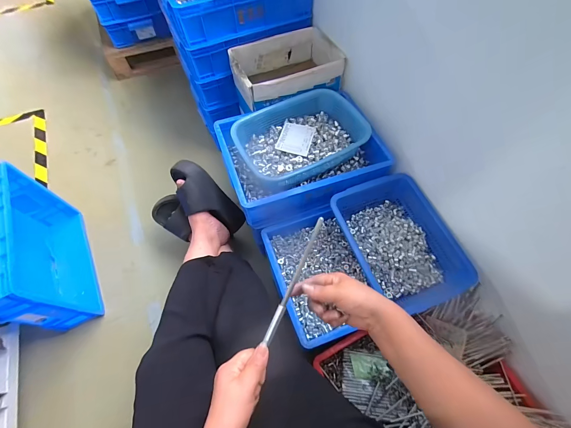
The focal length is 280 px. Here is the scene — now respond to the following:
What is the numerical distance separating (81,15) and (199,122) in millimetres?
1494

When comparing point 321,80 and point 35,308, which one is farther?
point 321,80

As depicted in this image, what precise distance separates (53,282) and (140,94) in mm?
835

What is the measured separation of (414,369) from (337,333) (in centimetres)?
23.6

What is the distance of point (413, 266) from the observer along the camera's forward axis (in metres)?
0.665

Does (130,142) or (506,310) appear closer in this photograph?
(506,310)

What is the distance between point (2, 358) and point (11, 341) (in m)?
0.041

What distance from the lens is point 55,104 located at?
4.022 feet

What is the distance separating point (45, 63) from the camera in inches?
68.12

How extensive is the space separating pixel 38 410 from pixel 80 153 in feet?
2.850

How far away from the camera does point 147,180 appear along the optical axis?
1086 millimetres

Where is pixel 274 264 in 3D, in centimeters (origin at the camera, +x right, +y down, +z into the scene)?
(-2.6, 12.6, 68.0)

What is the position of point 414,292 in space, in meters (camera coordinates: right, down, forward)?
(0.309, 0.188, 0.660)

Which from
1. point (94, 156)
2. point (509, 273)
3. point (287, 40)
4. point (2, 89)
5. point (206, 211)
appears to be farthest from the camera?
point (2, 89)

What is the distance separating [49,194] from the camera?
867mm

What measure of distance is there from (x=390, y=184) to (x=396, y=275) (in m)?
0.238

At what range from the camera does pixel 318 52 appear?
89.4 cm

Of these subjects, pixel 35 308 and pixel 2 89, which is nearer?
pixel 35 308

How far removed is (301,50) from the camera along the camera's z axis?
3.004 feet

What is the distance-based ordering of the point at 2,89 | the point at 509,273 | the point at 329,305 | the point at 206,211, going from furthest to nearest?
the point at 2,89 → the point at 206,211 → the point at 509,273 → the point at 329,305

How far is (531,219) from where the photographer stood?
514mm

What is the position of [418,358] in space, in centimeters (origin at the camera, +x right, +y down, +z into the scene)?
(17.4, 18.9, 36.0)

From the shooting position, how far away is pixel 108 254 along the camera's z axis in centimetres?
91.9
